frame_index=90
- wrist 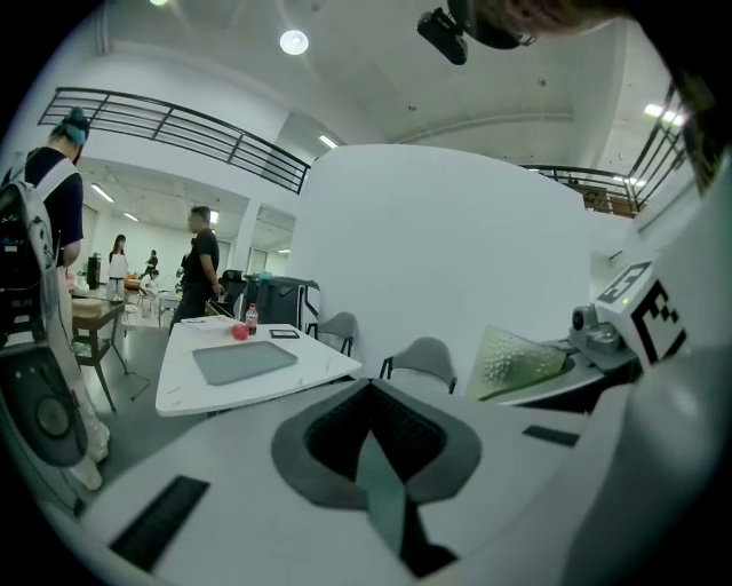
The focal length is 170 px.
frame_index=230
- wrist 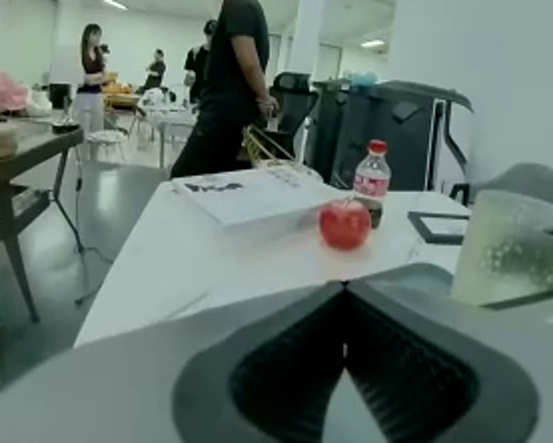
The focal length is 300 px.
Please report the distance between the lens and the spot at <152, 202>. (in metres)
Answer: Approximately 0.55 metres
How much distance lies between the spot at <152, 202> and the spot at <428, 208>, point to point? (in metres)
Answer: Approximately 0.56 metres
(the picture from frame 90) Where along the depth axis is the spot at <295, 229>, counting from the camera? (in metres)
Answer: Approximately 3.01 metres
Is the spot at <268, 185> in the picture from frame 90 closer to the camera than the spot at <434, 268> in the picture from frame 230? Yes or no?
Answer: No
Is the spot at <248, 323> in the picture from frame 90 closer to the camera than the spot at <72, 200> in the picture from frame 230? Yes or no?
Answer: Yes
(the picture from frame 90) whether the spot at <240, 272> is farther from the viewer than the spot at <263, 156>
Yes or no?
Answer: No
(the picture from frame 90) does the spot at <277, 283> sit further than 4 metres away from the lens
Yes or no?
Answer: No
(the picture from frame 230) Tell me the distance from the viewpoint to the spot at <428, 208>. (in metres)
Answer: Approximately 0.62 metres
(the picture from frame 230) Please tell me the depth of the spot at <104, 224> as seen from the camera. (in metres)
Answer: Approximately 1.97 metres
